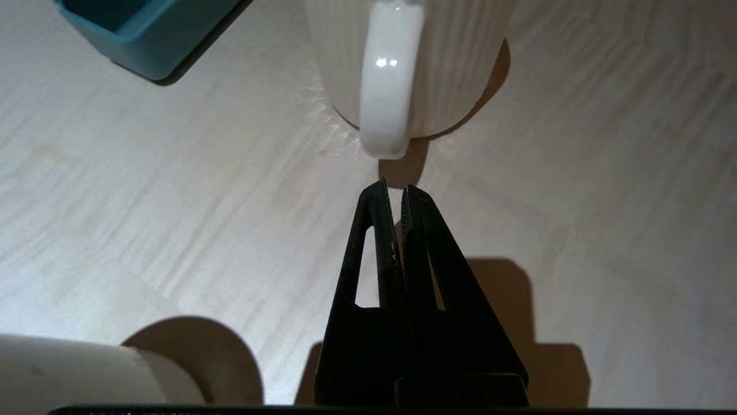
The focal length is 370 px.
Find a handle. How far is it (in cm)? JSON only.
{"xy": [395, 18], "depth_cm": 12.2}
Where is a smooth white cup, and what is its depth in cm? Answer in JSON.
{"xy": [407, 52], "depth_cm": 12.3}
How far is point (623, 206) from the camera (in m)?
0.183
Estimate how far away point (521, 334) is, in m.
0.162
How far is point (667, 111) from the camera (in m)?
0.205
